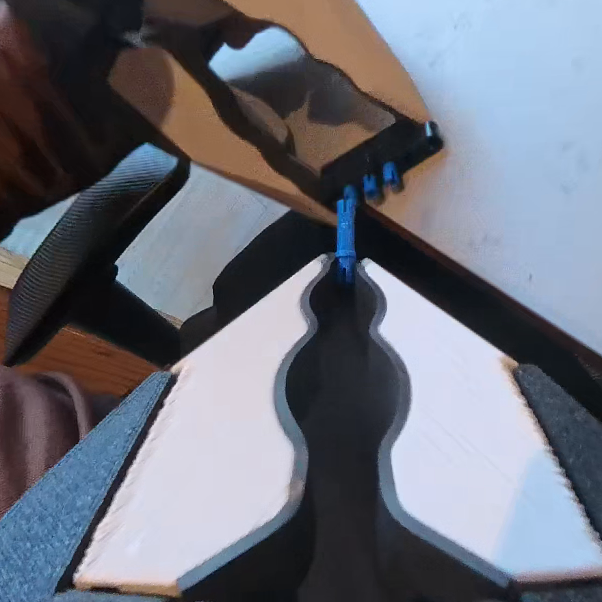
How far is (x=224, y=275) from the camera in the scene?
1.441ft

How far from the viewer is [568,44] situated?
163 mm

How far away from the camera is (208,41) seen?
224mm

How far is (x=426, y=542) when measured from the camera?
6.6cm

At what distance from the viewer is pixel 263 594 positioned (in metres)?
0.070

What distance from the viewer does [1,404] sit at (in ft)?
1.015

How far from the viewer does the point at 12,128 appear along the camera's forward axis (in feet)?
1.127
